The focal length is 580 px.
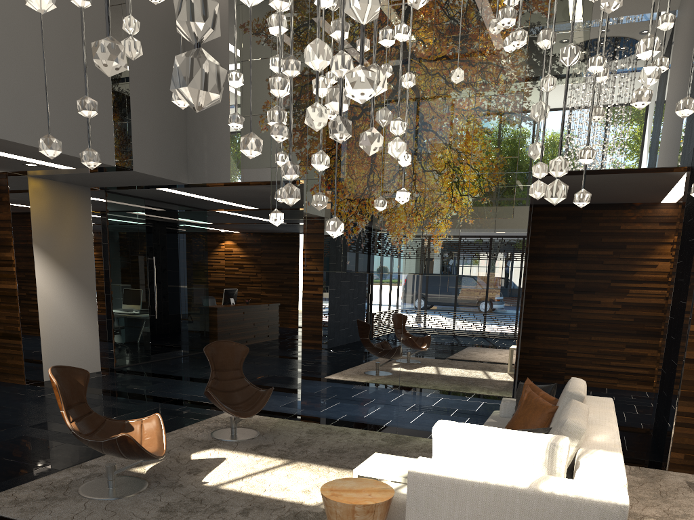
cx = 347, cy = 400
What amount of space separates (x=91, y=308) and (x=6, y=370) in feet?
5.15

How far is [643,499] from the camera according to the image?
450 centimetres

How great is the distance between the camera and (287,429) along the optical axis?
6.19m

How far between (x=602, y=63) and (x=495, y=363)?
5.87 meters

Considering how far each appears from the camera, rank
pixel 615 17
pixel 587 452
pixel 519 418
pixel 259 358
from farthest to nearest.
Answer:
pixel 259 358 → pixel 615 17 → pixel 519 418 → pixel 587 452

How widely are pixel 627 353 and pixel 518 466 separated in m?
7.04

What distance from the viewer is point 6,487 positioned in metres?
4.36

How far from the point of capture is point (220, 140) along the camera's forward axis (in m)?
7.81

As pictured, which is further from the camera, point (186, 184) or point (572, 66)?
point (186, 184)

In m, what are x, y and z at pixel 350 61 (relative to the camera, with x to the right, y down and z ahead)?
(0.00, -0.49, 0.85)

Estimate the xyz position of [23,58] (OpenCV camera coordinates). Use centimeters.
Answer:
(-315, -333, 568)

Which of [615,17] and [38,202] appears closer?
[615,17]

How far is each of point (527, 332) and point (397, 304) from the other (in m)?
3.25

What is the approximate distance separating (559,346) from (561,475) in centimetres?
701

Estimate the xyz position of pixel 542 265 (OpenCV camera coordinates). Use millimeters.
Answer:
(3105, -2138, 9280)

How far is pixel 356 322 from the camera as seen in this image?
7.55 meters

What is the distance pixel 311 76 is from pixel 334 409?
12.2 ft

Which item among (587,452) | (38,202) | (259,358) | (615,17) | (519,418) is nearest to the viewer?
(587,452)

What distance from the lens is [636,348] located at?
354 inches

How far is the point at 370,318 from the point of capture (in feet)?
24.5

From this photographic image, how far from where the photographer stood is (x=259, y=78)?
6464 millimetres

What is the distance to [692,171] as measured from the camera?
576 centimetres
